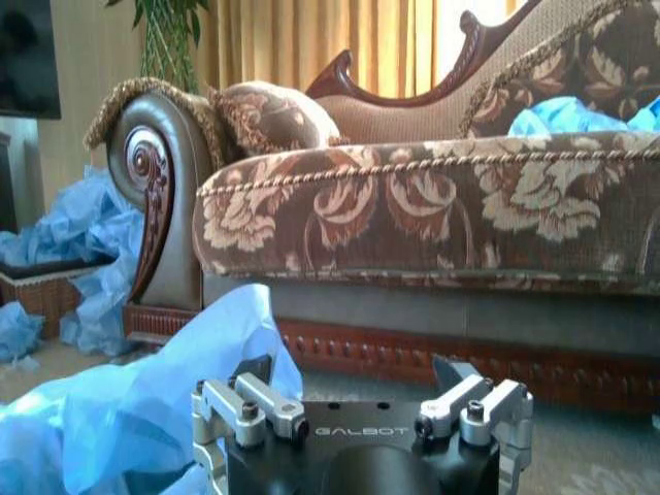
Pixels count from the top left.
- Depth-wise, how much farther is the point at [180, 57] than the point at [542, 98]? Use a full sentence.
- Seen from the camera, the point at [180, 57] lies further off than the point at [542, 98] by about 825 mm.
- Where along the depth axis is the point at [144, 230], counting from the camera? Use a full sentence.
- The camera is separated from the point at [144, 230] by 915 mm.
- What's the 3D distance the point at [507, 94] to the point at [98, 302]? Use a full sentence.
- The vector from the point at [507, 94] to the point at [98, 302] has a length of 1470 mm.
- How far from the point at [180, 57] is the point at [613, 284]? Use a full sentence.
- The segment joining the point at [613, 284] and the point at [180, 57] has a length of 2134 mm.
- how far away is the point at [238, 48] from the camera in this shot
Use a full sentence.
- The point at [238, 48] lies at roughly 2486 mm from the camera.
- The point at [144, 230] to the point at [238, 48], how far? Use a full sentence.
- Measured point to point, the point at [144, 230] and the point at [238, 48] are 1925 mm apart.
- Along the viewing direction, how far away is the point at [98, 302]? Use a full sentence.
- The estimated depth of the point at [98, 302] from the camera is 1078 mm.
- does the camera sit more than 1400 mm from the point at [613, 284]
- no
